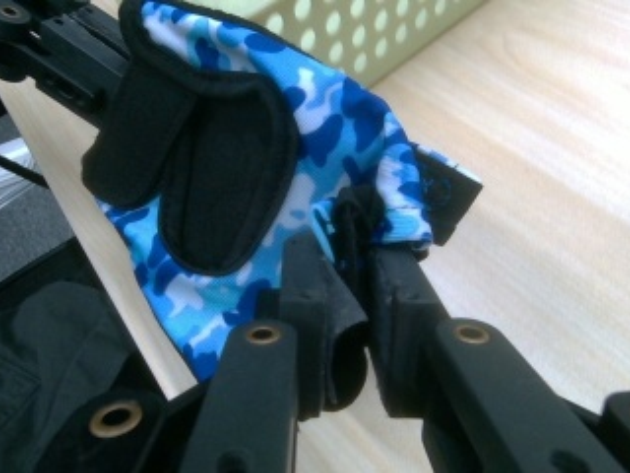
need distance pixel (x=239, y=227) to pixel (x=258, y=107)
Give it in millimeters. 41 millimeters
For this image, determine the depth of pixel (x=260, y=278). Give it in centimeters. 13.1 centimeters
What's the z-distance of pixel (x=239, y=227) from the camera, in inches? 5.0 inches
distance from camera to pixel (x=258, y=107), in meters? 0.096 meters
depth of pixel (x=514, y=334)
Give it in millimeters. 166 millimeters
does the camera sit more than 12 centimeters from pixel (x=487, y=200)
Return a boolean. true
